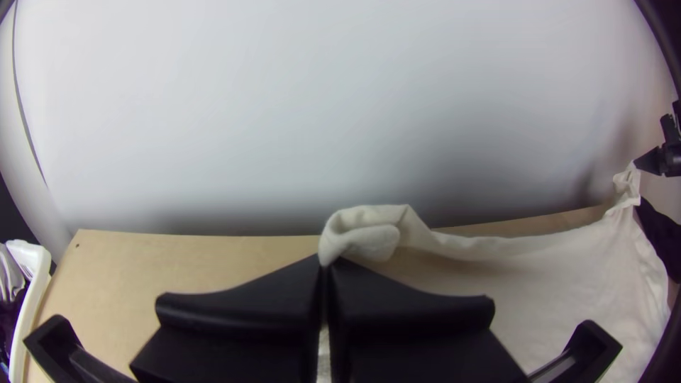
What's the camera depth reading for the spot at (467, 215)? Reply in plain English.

I'd estimate 340 mm.

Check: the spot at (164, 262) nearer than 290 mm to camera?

Yes

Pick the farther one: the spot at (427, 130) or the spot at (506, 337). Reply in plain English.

The spot at (427, 130) is further away.

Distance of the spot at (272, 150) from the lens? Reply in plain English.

The spot at (272, 150) sits about 271 mm away.

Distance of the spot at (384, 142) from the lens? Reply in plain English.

268 mm or so.

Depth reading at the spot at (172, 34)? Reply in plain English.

The spot at (172, 34) sits about 179 mm away.

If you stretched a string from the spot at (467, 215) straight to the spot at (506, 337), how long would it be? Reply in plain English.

It comes to 259 mm.

